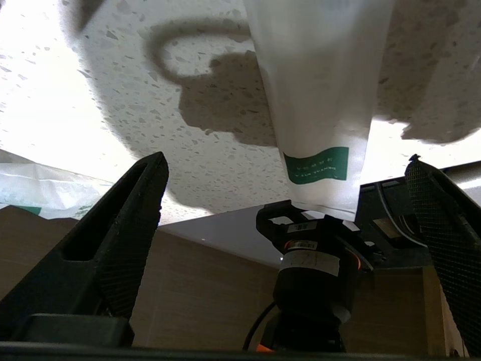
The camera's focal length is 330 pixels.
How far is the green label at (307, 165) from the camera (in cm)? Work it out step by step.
Actual size ≈ 2.7 cm
Edges: (286, 168), (347, 162)
Size in pixels = √((347 − 286)² + (168 − 162)²) = 61 px
Distance from the camera = focal length × actual size ÷ size in pixels = 330 × 2.7 ÷ 61 = 14.6 cm
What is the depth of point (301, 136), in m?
0.119
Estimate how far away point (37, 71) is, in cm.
12.5
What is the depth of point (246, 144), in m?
0.156
